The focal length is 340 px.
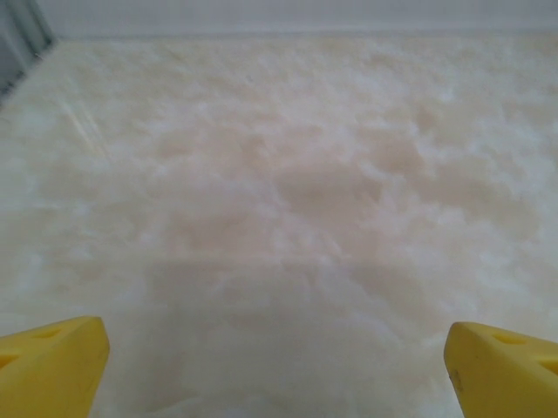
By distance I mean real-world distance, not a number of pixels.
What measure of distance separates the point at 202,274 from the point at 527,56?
0.385 m

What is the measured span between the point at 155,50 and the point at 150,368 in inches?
13.32

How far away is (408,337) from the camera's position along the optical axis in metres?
0.175

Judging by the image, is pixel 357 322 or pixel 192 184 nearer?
pixel 357 322

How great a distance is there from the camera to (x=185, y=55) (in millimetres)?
368

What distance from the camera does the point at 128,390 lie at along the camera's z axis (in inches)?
6.44

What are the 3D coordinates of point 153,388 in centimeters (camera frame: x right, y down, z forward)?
(-5.7, 8.5, 16.4)

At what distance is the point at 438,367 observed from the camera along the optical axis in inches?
6.52

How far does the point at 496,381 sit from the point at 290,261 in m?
0.137

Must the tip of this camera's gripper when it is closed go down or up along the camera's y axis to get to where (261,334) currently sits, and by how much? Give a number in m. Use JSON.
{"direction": "down", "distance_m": 0.030}

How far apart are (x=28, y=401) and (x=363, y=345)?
14.5 cm

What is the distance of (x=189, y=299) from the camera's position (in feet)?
0.630

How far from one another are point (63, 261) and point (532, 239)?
0.952ft

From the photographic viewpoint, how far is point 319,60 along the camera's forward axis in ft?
1.152

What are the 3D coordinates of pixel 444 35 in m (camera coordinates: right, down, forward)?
(0.190, -0.197, 0.377)

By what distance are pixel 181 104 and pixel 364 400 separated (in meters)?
0.271

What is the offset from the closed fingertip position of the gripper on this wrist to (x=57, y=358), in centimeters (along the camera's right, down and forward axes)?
(-4.9, -0.2, -1.9)

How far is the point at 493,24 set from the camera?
1.273 feet

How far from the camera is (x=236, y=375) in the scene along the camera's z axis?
166 mm

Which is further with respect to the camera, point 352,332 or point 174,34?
point 174,34

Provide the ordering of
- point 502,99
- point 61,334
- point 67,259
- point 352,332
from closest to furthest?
point 61,334 → point 352,332 → point 67,259 → point 502,99

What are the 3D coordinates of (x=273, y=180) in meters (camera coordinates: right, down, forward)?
(0.000, -0.022, 0.247)

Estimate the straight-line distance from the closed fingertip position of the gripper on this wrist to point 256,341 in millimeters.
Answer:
89

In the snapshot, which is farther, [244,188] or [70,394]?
[244,188]

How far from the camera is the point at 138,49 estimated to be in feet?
1.247

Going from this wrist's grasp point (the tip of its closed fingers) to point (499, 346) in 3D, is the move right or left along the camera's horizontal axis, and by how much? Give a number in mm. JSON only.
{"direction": "right", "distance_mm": 49}

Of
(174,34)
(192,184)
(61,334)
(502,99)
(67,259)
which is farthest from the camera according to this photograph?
(174,34)
